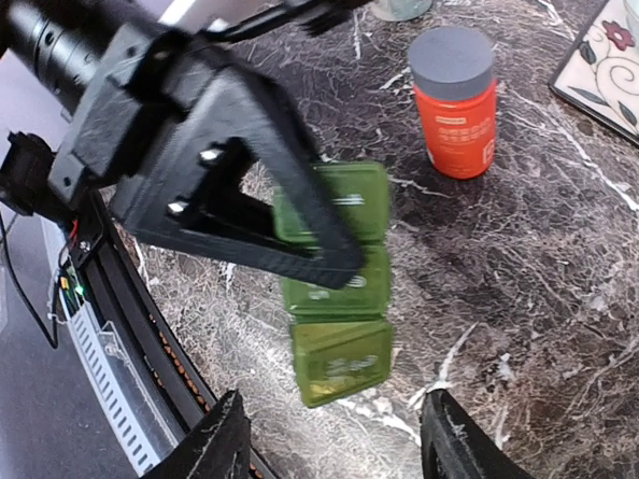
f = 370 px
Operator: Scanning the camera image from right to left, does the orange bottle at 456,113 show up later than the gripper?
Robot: No.
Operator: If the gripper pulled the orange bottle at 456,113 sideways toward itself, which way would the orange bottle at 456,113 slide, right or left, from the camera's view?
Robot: Left.
